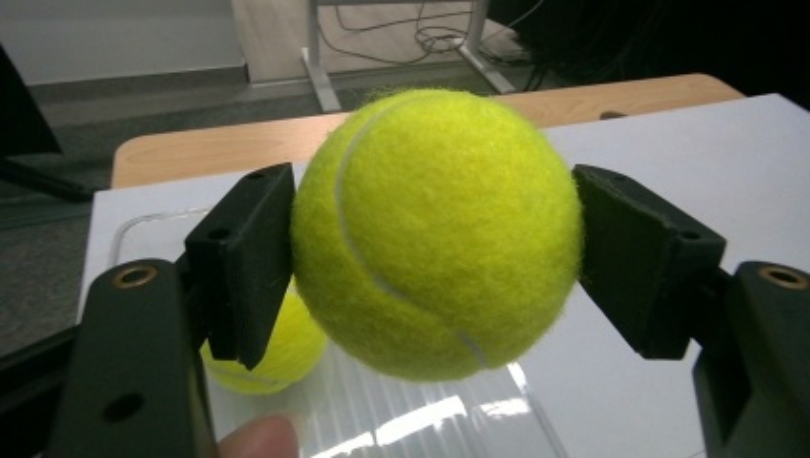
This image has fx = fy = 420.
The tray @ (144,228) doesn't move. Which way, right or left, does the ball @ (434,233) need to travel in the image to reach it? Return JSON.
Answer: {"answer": "left"}
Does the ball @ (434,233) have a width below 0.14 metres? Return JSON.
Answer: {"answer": true}
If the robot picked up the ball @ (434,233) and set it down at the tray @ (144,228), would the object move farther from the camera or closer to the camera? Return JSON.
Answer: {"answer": "farther"}
